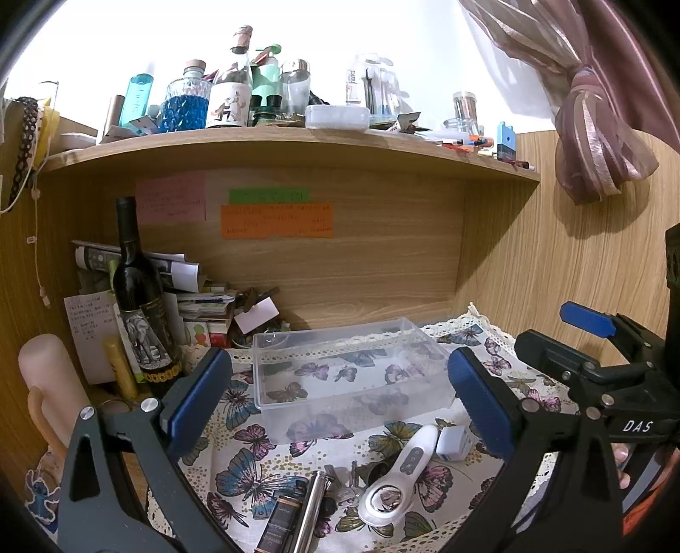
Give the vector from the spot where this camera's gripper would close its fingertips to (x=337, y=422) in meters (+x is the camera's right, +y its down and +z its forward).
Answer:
(-0.003, 0.135, 0.136)

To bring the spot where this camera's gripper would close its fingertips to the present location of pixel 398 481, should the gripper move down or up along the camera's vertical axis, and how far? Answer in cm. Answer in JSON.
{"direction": "down", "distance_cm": 16.0}

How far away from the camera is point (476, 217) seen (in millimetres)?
520

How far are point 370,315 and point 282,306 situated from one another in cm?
19.1

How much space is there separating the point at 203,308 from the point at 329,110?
12.03 inches

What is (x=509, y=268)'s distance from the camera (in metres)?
0.44

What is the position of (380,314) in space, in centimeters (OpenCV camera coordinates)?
(9.0, 8.9, 57.2)

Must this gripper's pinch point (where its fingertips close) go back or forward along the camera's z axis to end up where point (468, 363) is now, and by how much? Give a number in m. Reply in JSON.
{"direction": "back", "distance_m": 0.040}

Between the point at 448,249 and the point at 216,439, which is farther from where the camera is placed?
the point at 448,249

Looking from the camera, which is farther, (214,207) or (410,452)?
(214,207)

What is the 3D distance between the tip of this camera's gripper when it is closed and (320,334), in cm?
28.2

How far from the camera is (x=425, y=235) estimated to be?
1.805 feet

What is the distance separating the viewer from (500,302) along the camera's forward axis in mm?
468

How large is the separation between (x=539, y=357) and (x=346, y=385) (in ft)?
1.03

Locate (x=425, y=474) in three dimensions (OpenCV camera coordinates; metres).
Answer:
(0.094, 0.220, 0.214)

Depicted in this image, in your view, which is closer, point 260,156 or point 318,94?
point 260,156

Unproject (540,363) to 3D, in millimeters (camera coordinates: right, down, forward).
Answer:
(104, 46, 100)

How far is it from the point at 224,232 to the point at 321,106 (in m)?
0.30

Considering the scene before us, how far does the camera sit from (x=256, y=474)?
20.8cm

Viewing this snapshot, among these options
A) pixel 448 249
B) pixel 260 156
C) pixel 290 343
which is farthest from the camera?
pixel 448 249

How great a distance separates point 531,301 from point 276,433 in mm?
466

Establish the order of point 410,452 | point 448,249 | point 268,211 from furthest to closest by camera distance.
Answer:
point 448,249
point 268,211
point 410,452

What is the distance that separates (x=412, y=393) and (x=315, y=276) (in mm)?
294

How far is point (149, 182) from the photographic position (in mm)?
360

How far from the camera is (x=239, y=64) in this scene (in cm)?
22.8

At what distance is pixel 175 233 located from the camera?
15.93 inches

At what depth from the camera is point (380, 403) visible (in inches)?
10.86
